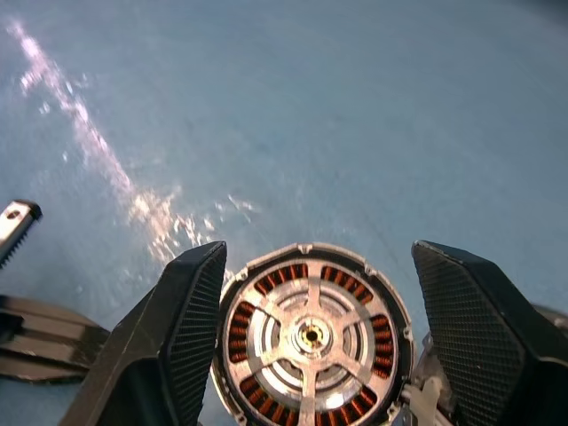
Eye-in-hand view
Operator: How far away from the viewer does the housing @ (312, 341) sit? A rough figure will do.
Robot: 13 cm
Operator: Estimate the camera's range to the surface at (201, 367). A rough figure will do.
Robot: 8 cm
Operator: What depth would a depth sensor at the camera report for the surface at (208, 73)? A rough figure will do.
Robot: 32 cm
